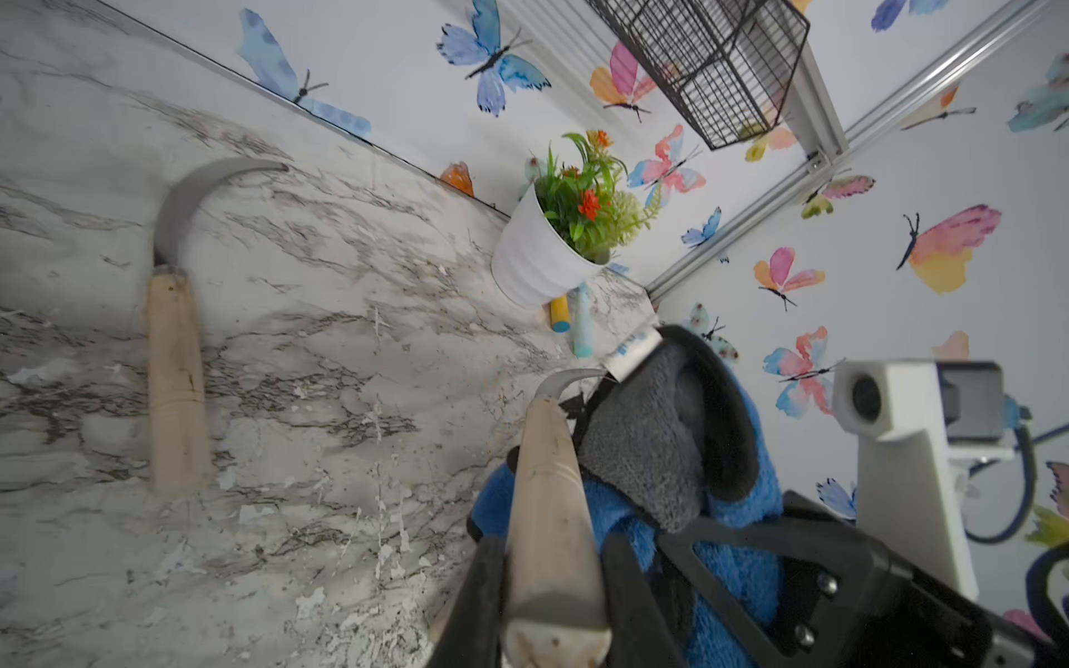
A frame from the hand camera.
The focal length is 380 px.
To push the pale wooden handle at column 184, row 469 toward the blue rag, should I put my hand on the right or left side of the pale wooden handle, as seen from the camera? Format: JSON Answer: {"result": "left"}
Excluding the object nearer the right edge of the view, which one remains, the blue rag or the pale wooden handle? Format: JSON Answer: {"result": "the pale wooden handle"}
